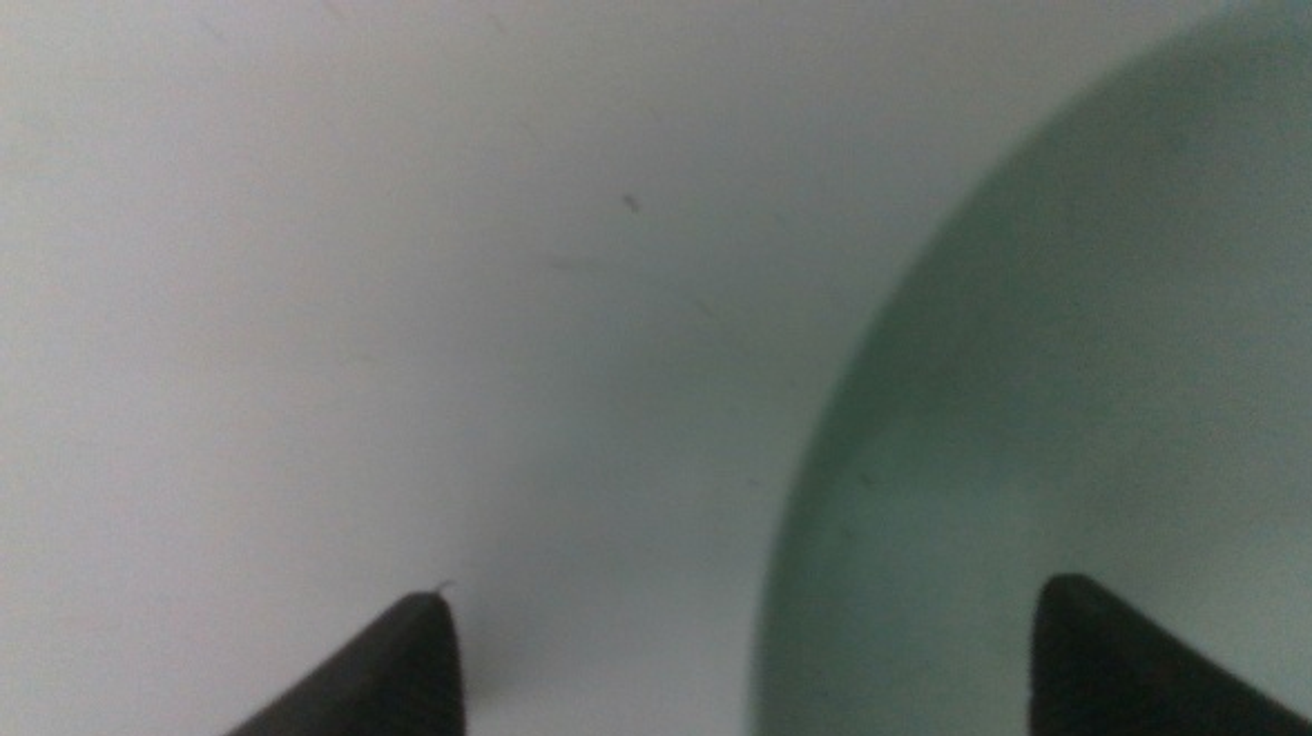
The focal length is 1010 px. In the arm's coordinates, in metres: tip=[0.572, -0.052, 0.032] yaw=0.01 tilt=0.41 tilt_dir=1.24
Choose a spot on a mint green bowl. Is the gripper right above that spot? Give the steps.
Mint green bowl: at (1116, 424)
Where the gripper would land: (717, 622)
Error right in the picture ≈ 0.061 m
Error up in the picture ≈ 0.026 m
Picture right, in the arm's axes = (cos(yaw), sin(yaw)) = (cos(0.01), sin(0.01)) = (1.000, 0.010)
Picture up, in the arm's axes = (-sin(yaw), cos(yaw)) = (-0.010, 1.000)
Move = error right × picture right + error up × picture up = 0.061 × (1.000, 0.010) + 0.026 × (-0.010, 1.000) = (0.061, 0.027) m
Goal = tip + move = (0.572, -0.052) + (0.061, 0.027) = (0.633, -0.025) m
Length of the move = √(0.061² + 0.027²) = 0.067 m
Lined up (within 0.02 m)? 0.067 ≥ 0.02, so no
